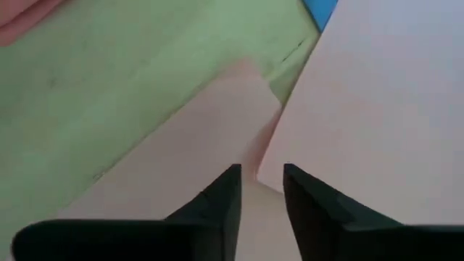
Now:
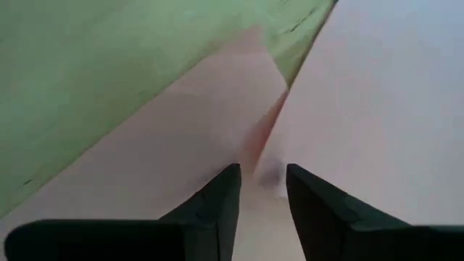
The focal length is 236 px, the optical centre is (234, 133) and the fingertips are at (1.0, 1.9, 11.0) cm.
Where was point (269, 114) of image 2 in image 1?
[266, 127]
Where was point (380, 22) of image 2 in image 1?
[364, 47]
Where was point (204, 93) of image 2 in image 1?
[212, 111]
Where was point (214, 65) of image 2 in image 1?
[219, 89]
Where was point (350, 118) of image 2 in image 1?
[343, 129]
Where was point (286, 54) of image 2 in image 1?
[278, 80]
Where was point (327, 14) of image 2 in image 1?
[313, 44]
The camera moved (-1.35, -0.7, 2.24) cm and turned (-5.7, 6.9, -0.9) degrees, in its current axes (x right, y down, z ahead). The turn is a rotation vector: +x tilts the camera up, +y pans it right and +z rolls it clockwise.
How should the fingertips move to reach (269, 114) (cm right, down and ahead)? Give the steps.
In image 1: (266, 127)
Lens distortion: small
With the camera's turn undone = (266, 127) rotated by (5.7, -6.9, 0.9) degrees = (238, 104)
Shift in x = 238 - 269 = -31 px
Pixels from centre = 238 - 234 = 4 px
Depth = (focal length * move right - pixels from centre * move ahead) / shift = (236 * (-1.35) - 4 * 2.24) / (-31) = (-318.6 - 8.96) / (-31) = -327.56 / (-31) = 10.6 cm
Right of the camera = (x - centre x) * depth / focal length = (269 - 234) * 10.6 / 236 = 1.6 cm
Down from the camera = (y - centre y) * depth / focal length = (114 - 133) * 10.6 / 236 = -0.9 cm
Offset = (right, down, depth) - fingertips = (1.6, -0.9, 10.6) - (1.0, 1.9, 11.0) = (0.6, -2.8, -0.4) cm
If I closed now, would that point be between the fingertips? no
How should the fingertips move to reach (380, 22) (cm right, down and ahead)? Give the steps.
In image 1: (364, 47)
Lens distortion: small
With the camera's turn undone = (364, 47) rotated by (5.7, -6.9, 0.9) degrees = (335, 27)
Shift in x = 335 - 380 = -45 px
Pixels from centre = 335 - 234 = 101 px
Depth = (focal length * move right - pixels from centre * move ahead) / shift = (236 * (-1.35) - 101 * 2.24) / (-45) = (-318.6 - 226.24) / (-45) = -544.84 / (-45) = 12.1 cm
Right of the camera ≈ 7.6 cm
Down from the camera ≈ -5.8 cm
Offset = (right, down, depth) - fingertips = (7.6, -5.8, 12.1) - (1.0, 1.9, 11.0) = (6.6, -7.7, 1.1) cm
If I closed now, would that point be between the fingertips? no
